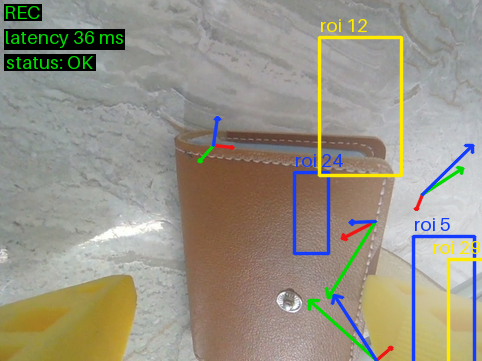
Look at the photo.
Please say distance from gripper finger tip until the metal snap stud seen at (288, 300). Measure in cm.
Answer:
1.9 centimetres
